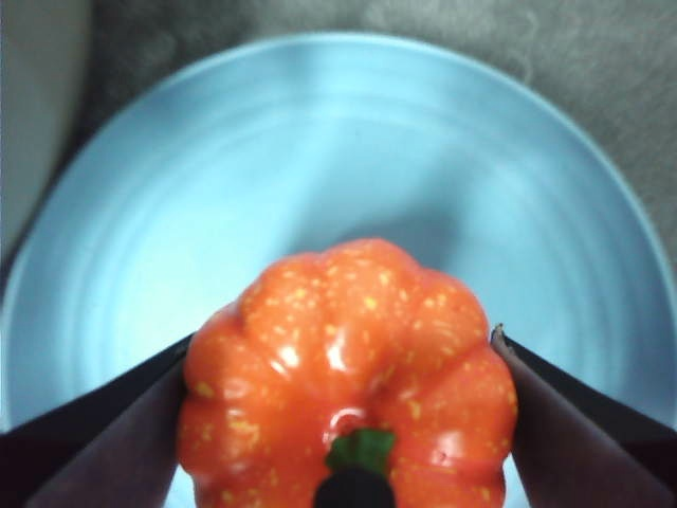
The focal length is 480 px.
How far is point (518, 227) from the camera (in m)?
0.16
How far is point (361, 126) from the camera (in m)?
0.16
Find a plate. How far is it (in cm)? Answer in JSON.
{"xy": [309, 142], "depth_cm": 16.5}
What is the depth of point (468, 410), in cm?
9.8
